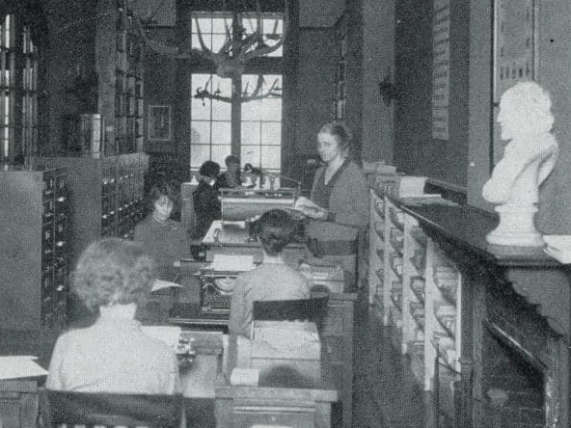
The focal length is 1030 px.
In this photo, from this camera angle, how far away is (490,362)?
4.27m

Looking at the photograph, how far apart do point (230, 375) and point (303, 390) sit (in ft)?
0.97

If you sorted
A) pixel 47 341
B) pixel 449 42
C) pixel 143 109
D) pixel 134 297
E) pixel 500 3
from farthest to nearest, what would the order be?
pixel 143 109 > pixel 449 42 > pixel 500 3 > pixel 47 341 > pixel 134 297

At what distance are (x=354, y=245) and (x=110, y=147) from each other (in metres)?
6.46

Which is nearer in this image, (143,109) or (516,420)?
(516,420)

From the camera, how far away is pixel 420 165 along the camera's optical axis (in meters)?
10.8

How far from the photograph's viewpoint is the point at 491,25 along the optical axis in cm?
639

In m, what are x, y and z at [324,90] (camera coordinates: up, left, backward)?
(2.12, -0.67, -17.84)

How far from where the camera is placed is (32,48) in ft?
33.4

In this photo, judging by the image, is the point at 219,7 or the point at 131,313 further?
the point at 219,7

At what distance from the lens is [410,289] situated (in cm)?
777

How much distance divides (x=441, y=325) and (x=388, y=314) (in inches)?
104

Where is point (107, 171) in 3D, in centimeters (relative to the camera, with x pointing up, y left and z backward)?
(43, 180, -1045)

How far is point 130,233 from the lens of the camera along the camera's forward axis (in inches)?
479

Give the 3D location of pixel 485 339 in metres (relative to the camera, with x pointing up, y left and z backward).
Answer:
(-0.52, -0.82, -4.26)

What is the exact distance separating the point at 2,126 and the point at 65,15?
2.78 m

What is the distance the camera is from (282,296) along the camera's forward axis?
4.80 metres

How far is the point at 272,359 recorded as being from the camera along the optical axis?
12.2 feet

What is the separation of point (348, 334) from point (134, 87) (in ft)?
34.8

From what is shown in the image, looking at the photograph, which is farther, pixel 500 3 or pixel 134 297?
pixel 500 3

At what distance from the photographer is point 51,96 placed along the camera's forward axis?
10989 millimetres

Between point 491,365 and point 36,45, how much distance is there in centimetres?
728

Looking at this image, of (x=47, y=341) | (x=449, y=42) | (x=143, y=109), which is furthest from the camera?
(x=143, y=109)
